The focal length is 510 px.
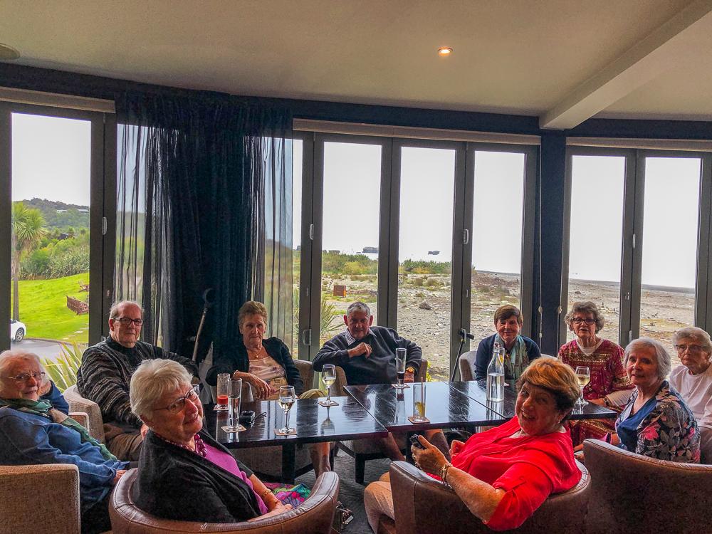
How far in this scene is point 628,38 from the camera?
2.85 meters

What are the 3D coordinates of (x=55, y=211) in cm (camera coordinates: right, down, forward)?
(-212, -39, 357)

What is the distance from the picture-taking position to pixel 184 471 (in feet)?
4.69

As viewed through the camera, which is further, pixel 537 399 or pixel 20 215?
pixel 20 215

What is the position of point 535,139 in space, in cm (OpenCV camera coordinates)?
(157, -111, 442)

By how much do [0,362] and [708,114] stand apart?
523 centimetres

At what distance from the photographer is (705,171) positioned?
15.1 feet

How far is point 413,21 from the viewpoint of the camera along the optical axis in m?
2.67

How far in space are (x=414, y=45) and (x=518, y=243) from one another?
7.26 ft

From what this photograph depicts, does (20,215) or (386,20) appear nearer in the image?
(386,20)

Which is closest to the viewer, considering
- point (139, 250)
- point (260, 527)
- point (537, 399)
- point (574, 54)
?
point (260, 527)

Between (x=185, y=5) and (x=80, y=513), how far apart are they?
232 centimetres

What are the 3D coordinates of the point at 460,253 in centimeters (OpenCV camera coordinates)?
(91, -12, 445)

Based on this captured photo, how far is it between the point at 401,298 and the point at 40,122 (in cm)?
300

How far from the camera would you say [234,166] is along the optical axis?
382cm

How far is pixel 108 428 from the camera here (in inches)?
104

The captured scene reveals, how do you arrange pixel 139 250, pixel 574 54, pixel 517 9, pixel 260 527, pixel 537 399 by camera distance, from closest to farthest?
1. pixel 260 527
2. pixel 537 399
3. pixel 517 9
4. pixel 574 54
5. pixel 139 250

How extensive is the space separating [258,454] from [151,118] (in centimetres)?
245

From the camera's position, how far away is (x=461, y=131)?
4309 millimetres

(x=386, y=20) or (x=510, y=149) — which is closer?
(x=386, y=20)

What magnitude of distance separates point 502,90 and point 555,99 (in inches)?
19.7

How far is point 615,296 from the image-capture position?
4.61 metres

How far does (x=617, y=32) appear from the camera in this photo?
277 cm
